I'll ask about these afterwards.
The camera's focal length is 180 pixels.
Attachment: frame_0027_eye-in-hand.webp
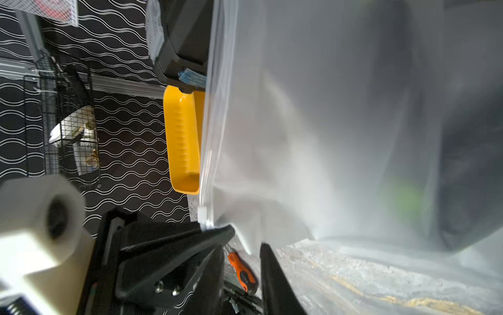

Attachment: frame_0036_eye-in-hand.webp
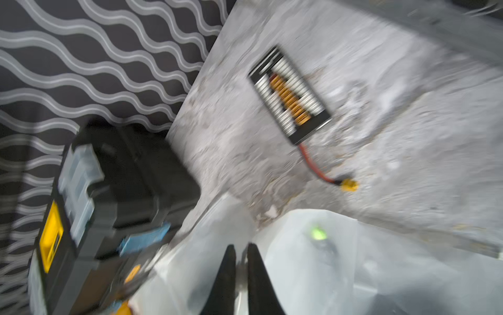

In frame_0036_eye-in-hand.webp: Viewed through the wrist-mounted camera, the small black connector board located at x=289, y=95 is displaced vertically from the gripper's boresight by 4 centimetres up.
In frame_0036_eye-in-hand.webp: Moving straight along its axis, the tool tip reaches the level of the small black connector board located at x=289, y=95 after 22 centimetres.
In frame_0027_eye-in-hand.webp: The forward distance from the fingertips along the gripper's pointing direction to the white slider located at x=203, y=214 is 4 centimetres.
